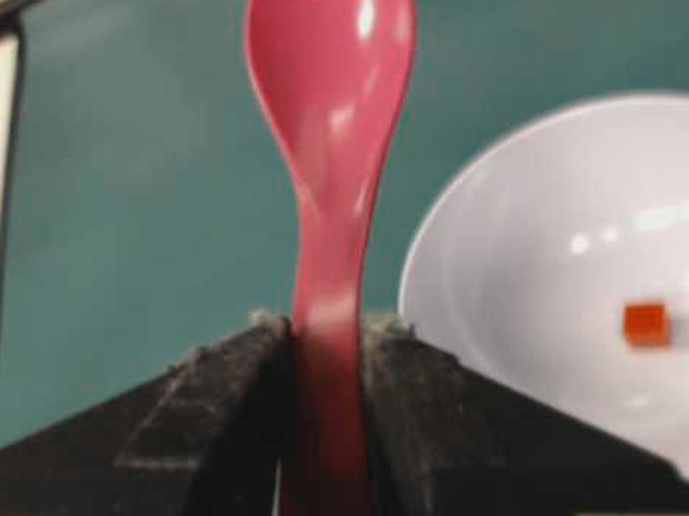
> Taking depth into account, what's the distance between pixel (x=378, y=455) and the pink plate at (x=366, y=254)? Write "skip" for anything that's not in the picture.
skip
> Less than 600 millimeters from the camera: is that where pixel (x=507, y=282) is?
yes
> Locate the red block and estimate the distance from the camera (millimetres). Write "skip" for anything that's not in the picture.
(x=646, y=325), 354 millimeters
